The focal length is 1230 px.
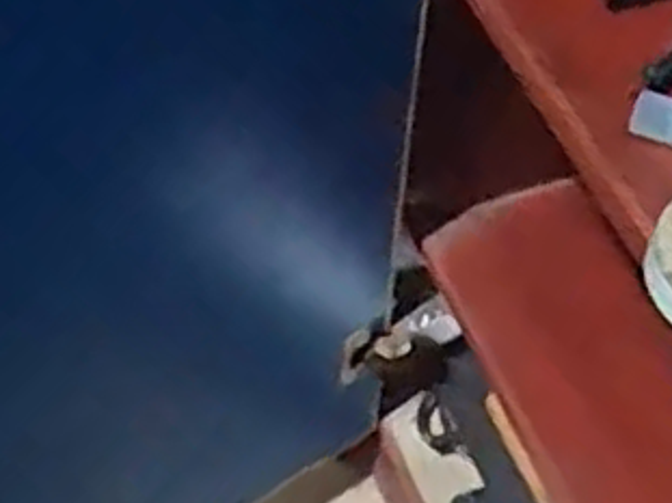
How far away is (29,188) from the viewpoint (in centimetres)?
63.6

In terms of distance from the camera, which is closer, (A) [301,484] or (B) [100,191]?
(B) [100,191]

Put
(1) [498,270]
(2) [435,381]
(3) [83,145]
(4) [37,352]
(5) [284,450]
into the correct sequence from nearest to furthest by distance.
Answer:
(3) [83,145] < (4) [37,352] < (1) [498,270] < (5) [284,450] < (2) [435,381]

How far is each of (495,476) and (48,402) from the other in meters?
0.357

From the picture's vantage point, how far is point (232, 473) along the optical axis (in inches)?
35.96

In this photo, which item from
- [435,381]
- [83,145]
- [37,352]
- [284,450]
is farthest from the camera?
[435,381]

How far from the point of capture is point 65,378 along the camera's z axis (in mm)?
757

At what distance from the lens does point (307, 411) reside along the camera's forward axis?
36.22 inches

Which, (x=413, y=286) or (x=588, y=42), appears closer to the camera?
(x=588, y=42)

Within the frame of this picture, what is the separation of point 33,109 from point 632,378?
0.413 meters

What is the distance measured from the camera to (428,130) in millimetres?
772

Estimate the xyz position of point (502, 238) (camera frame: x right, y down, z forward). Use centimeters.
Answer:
(11.5, -0.9, 85.0)

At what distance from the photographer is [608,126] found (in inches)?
24.20

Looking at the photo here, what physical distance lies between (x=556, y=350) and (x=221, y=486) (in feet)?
0.886

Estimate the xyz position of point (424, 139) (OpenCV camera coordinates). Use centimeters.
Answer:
(5.6, -7.1, 77.5)

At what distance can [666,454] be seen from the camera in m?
0.759

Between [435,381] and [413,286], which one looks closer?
[413,286]

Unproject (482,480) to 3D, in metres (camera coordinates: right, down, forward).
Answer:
(0.114, 0.177, 0.970)

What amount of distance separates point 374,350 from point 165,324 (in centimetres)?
19.9

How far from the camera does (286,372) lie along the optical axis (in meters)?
0.877

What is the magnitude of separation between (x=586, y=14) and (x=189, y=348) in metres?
0.336

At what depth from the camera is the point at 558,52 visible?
642mm

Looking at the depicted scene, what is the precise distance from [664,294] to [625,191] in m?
0.075
